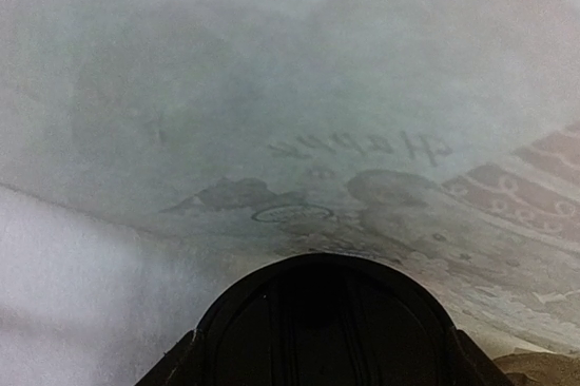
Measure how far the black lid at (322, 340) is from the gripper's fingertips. The black lid at (322, 340) is 0.9 cm away.
